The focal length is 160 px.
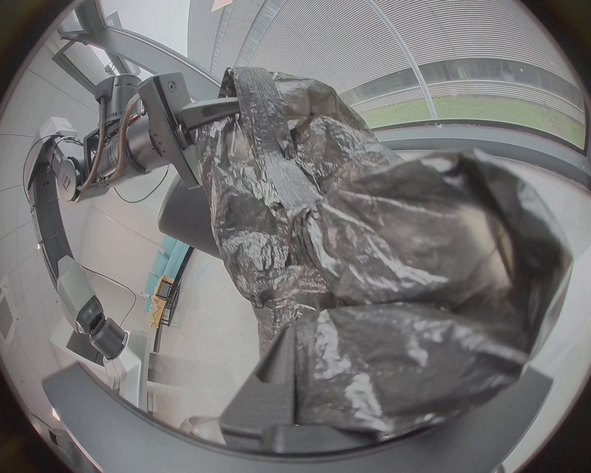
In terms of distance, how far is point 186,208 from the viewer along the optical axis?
30.8 centimetres

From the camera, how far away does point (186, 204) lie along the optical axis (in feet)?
0.990

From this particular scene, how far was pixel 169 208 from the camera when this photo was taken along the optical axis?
0.948 ft
